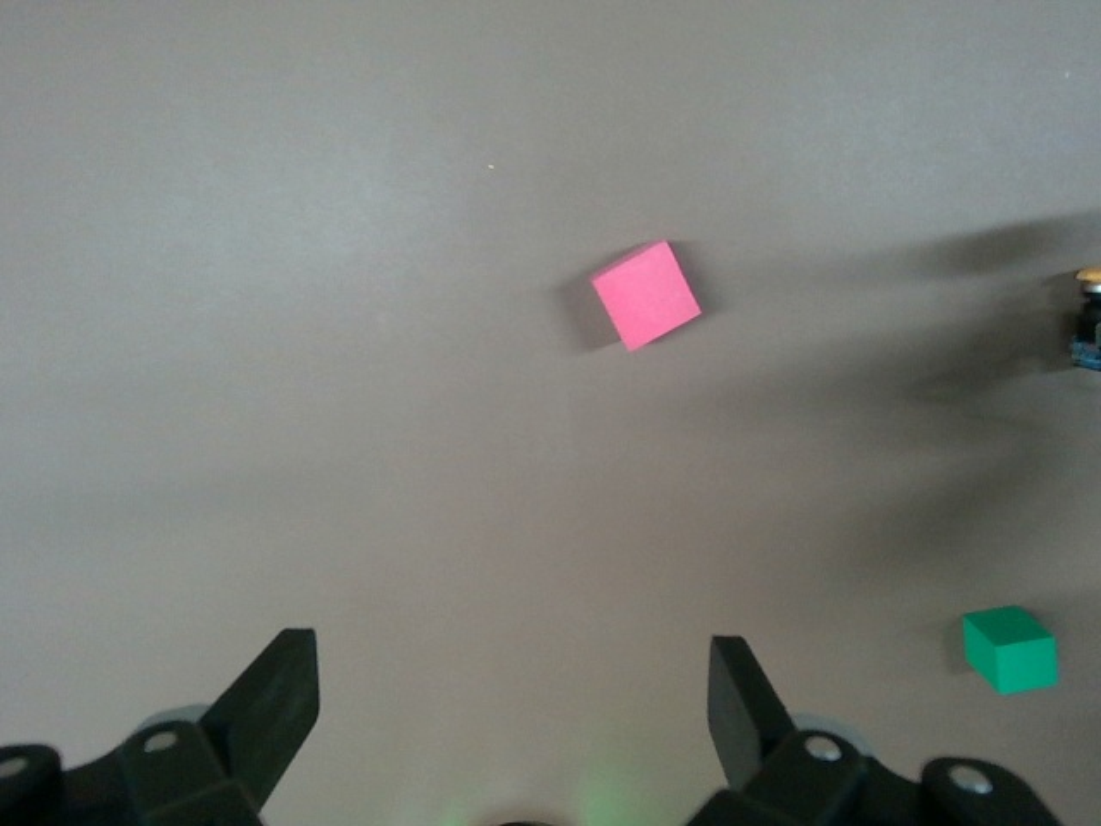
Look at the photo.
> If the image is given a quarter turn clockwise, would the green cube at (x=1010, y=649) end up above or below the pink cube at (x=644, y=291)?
below
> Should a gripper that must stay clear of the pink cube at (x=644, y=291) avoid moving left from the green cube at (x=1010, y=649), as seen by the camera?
yes
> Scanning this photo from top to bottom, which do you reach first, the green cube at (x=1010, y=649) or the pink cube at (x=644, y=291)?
the pink cube
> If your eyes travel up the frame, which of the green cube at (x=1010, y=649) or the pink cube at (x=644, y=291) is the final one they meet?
the pink cube
